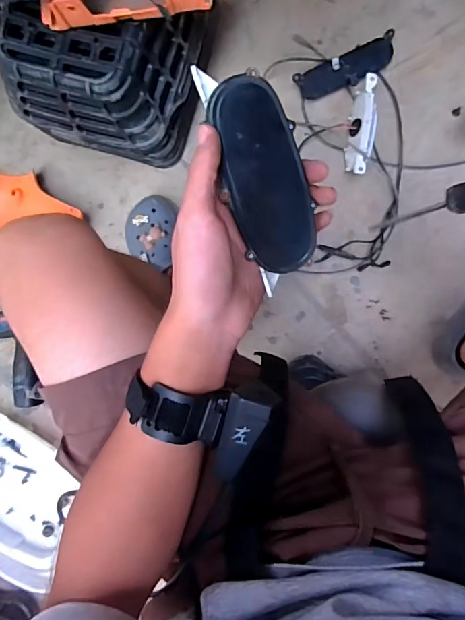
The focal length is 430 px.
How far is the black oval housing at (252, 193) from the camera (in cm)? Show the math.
Endpoints: (206, 74), (269, 296)
Actual span ≈ 15.3 cm
Span in pixels = √((269 - 206)² + (296 - 74)²) = 231 px
Depth = focal length · actual span / span in pixels = 430 · 15.3 / 231 = 28.5 cm
